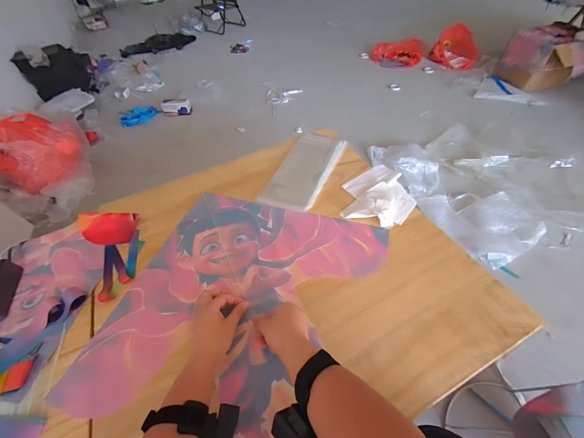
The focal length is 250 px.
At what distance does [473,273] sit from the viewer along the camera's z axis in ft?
1.697

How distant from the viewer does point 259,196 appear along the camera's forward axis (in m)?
0.702

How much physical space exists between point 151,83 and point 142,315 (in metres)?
2.483

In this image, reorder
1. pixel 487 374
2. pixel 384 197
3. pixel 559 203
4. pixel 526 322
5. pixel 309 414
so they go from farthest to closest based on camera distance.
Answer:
pixel 559 203
pixel 487 374
pixel 384 197
pixel 526 322
pixel 309 414

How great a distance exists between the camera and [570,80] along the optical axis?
1536mm

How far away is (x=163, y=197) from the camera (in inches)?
28.47

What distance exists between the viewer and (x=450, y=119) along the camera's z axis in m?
1.529

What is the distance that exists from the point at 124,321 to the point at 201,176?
1.441 ft

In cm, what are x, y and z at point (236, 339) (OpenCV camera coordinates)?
(-10.5, 22.8, 47.2)

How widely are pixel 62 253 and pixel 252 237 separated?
0.472 metres

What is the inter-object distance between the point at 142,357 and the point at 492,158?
166.1cm

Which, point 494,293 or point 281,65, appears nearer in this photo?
point 494,293

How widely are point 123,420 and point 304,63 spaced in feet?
8.675

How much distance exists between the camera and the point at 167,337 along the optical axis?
1.604 ft

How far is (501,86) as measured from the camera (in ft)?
5.570

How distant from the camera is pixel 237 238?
24.23 inches

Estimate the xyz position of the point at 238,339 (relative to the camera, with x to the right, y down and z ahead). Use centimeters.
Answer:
(-10.1, 22.9, 47.3)

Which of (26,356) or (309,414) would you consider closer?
(309,414)

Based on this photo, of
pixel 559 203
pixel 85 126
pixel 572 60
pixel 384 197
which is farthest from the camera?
pixel 85 126

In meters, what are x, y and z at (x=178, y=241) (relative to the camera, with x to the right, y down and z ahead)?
(-0.282, 0.057, 0.621)

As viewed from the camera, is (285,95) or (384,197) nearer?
(384,197)

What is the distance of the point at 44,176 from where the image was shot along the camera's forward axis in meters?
1.381

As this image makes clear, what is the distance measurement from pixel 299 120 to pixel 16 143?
5.378ft
